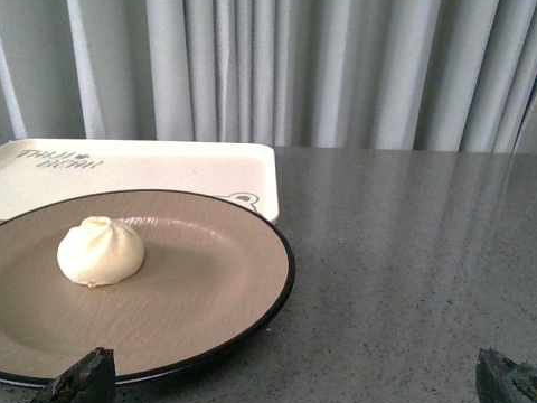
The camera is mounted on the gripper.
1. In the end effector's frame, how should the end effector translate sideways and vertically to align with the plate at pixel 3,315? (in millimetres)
You'd move 154 millimetres left and 90 millimetres down.
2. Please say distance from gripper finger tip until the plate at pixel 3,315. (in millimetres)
The plate at pixel 3,315 is 225 millimetres away.
